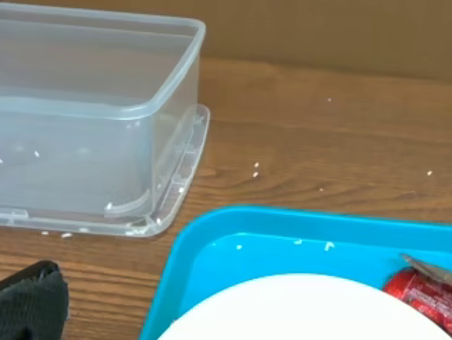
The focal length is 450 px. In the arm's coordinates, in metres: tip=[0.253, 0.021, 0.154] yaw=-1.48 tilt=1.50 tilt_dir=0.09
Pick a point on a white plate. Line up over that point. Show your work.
White plate: pixel (317, 321)
Spot straight below the gripper: below the picture
Error right in the picture ≈ 0.033 m
Error up in the picture ≈ 0.104 m
Picture right, in the arm's axes = (cos(yaw), sin(yaw)) = (cos(-1.48), sin(-1.48)) = (0.091, -0.996)
Picture up, in the arm's axes = (-sin(yaw), cos(yaw)) = (0.996, 0.091)
Move = error right × picture right + error up × picture up = 0.033 × (0.091, -0.996) + 0.104 × (0.996, 0.091) = (0.107, -0.023) m
New position = tip + move = (0.253, 0.021) + (0.107, -0.023) = (0.360, -0.002) m
Length of the move = √(0.107² + (-0.023)²) = 0.109 m
Lined up before the move (within 0.02 m)? 0.109 ≥ 0.02, so no
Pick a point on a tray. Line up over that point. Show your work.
Tray: pixel (246, 243)
Spot straight below the gripper: below the picture
Error right in the picture ≈ -0.014 m
Error up in the picture ≈ 0.177 m
Picture right, in the arm's axes = (cos(yaw), sin(yaw)) = (cos(-1.48), sin(-1.48)) = (0.091, -0.996)
Picture up, in the arm's axes = (-sin(yaw), cos(yaw)) = (0.996, 0.091)
Move = error right × picture right + error up × picture up = -0.014 × (0.091, -0.996) + 0.177 × (0.996, 0.091) = (0.175, 0.030) m
New position = tip + move = (0.253, 0.021) + (0.175, 0.030) = (0.428, 0.051) m
Length of the move = √(0.175² + 0.030²) = 0.178 m
Lined up before the move (within 0.02 m)? 0.178 ≥ 0.02, so no
